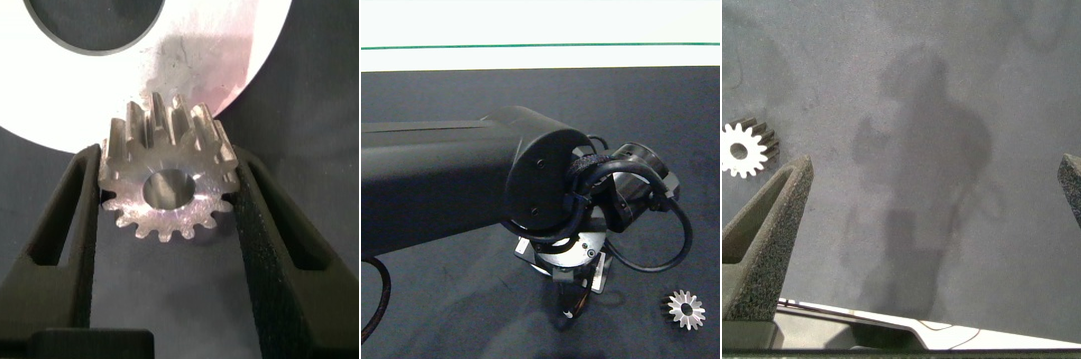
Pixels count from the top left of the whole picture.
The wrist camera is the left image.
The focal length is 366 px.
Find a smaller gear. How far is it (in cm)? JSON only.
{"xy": [166, 181], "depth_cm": 10.9}
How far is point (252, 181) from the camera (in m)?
0.101
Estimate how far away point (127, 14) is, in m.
0.135
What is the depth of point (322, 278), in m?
0.074
